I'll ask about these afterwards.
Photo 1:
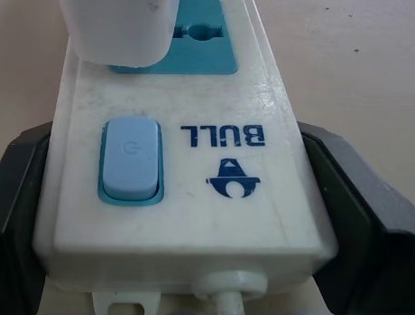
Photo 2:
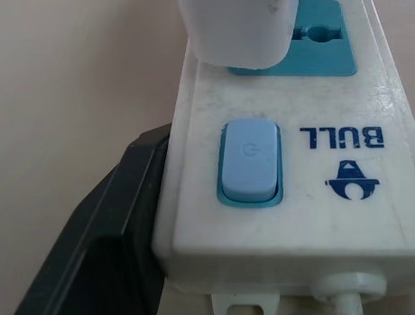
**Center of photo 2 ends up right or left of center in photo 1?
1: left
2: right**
1: left

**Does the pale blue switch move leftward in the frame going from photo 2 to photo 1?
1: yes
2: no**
1: yes

